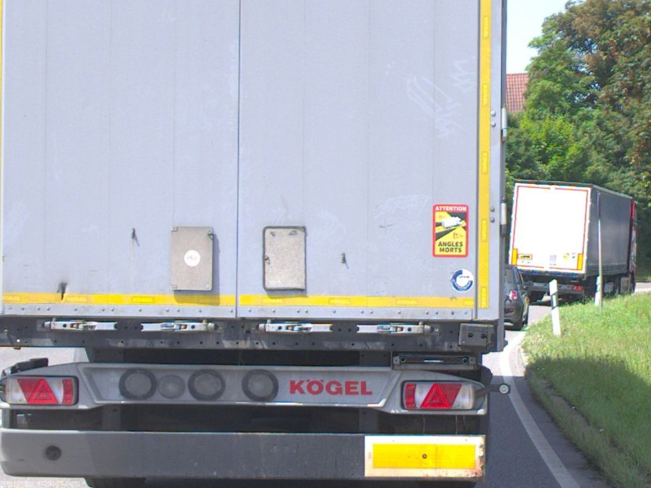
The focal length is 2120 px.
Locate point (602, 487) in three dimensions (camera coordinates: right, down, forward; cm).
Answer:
(180, 157, 1379)

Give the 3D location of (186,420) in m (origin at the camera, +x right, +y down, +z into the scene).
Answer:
(-0.70, 0.88, 10.69)

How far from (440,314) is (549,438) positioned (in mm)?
7574

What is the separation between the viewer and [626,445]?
14.7 m

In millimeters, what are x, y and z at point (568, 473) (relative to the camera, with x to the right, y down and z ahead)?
(1668, 1564, 14552)

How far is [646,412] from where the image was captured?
665 inches

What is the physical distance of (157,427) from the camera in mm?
10810

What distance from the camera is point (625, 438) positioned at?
15.1 m

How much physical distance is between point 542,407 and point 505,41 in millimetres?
11527

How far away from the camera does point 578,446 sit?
16.7m

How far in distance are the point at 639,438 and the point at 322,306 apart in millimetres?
5075

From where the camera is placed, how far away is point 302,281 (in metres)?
10.3

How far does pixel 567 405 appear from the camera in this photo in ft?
62.7

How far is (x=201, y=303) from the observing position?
32.9ft

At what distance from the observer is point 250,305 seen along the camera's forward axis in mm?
10080

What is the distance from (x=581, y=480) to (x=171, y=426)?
4186 mm
